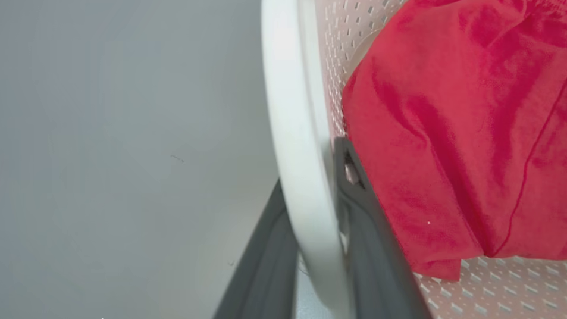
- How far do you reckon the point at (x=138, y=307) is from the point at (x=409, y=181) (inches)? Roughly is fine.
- about 9 in
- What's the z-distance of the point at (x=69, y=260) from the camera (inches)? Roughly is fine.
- about 10 in
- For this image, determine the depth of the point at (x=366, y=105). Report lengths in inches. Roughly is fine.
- about 6 in
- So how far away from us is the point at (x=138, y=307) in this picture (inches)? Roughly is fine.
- about 10 in
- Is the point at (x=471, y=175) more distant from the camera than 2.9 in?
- yep
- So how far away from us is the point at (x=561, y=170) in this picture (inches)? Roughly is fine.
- about 6 in
